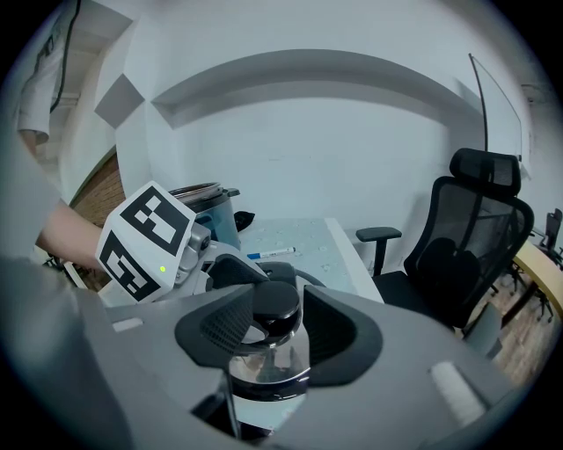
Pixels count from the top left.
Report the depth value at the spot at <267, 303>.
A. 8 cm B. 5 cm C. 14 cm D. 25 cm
C.
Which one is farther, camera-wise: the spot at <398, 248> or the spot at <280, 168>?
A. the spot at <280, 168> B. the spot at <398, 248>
B.
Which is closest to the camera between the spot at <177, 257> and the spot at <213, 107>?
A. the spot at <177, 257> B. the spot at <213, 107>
A.
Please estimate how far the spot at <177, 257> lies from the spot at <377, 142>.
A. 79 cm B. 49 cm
A.
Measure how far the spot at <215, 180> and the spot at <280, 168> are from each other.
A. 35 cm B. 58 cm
A.
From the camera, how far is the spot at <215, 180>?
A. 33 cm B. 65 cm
B.
